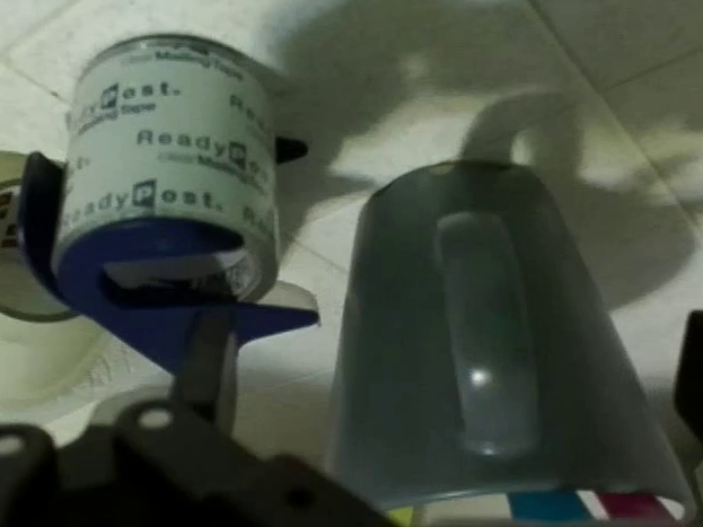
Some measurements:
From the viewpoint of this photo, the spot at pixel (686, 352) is 16.3 centimetres away.
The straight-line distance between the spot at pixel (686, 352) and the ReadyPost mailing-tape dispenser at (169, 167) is 10.9 centimetres.
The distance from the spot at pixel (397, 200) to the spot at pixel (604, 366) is 7.5 centimetres.
